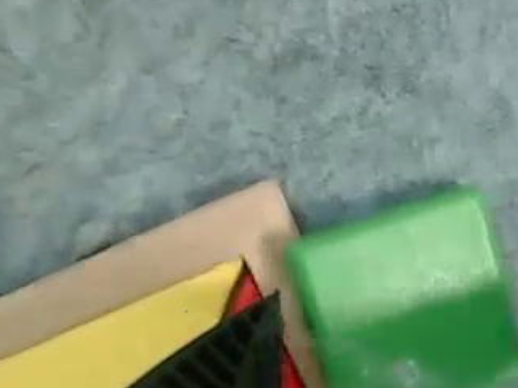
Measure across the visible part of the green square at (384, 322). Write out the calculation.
Real span ≈ 3.4 cm
Edge pixels: (314, 344), (509, 284)
Span in pixels = sqrt((509 - 314)^2 + (344 - 284)^2) = 204 px
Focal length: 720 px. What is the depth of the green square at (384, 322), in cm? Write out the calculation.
Depth = focal length * real span / span in pixels = 720 * 3.4 / 204 = 12.0 cm
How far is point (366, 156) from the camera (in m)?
0.134
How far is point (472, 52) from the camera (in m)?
0.130
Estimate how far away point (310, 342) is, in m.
0.130
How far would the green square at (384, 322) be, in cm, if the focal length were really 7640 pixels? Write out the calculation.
Depth = focal length * real span / span in pixels = 7640 * 3.4 / 204 = 127.3 cm
